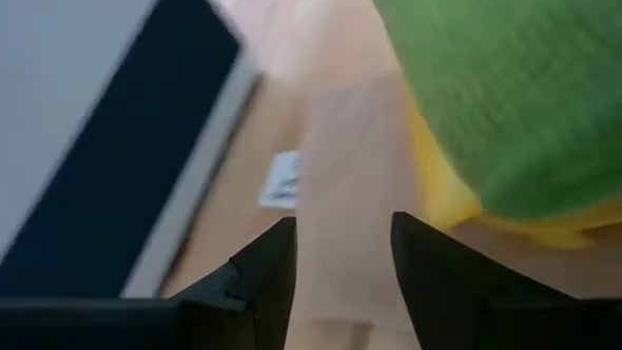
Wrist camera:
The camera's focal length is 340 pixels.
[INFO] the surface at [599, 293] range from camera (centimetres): 11.8
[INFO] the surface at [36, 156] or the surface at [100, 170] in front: surface at [36, 156]
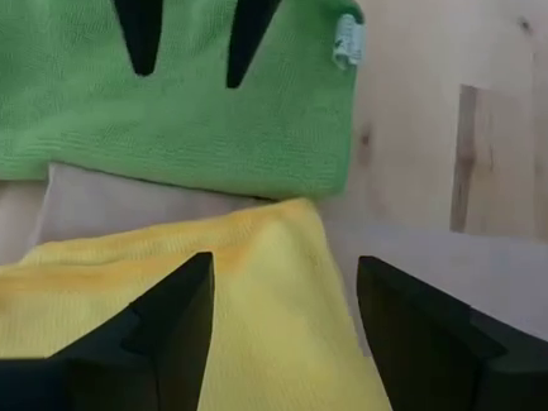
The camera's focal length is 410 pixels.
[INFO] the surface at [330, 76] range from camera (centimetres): 19.5
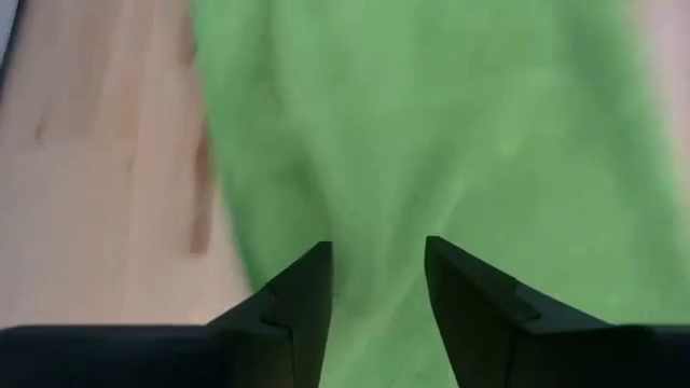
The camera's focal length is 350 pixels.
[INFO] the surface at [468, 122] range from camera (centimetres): 18.0
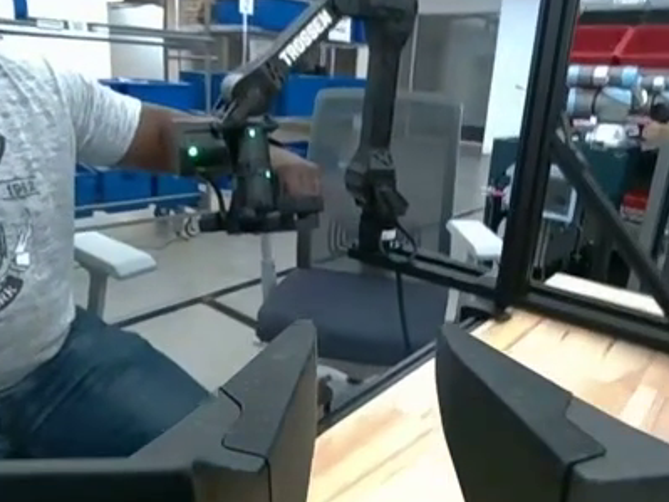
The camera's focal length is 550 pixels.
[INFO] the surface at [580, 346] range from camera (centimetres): 62.7
